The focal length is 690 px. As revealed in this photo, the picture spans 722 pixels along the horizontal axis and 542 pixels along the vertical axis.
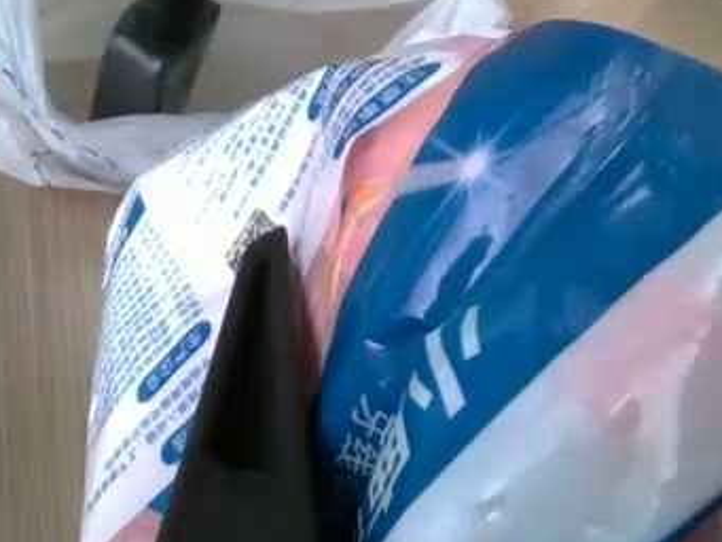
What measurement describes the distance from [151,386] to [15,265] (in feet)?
0.80

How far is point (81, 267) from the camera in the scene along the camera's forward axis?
0.35 m

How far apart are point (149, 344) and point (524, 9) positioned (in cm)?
49.2

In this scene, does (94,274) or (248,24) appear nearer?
(94,274)

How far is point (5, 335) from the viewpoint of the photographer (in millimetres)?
315

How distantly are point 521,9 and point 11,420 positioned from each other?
1.521 ft

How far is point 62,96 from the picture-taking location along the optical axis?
0.38 metres

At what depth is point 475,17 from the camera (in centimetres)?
42.5

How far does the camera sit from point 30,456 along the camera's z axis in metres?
0.30

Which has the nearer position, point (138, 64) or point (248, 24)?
point (138, 64)

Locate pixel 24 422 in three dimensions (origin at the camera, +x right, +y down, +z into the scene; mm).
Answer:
(-158, 71, 303)

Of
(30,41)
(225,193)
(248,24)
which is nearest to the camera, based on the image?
(225,193)

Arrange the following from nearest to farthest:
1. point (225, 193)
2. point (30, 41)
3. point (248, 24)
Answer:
point (225, 193) → point (30, 41) → point (248, 24)

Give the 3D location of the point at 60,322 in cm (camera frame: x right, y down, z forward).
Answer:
(-15.2, 2.6, 33.1)

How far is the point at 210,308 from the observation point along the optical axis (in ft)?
0.43

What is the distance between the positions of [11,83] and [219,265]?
0.797 ft

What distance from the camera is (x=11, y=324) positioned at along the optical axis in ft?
1.05

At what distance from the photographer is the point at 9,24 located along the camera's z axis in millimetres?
299

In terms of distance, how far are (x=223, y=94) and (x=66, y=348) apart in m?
0.19

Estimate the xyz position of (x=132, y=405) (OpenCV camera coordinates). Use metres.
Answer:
(-0.046, 0.027, 0.133)

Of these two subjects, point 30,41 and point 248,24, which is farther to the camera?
point 248,24

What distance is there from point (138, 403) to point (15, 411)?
8.32 inches

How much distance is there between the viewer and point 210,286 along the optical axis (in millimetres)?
134
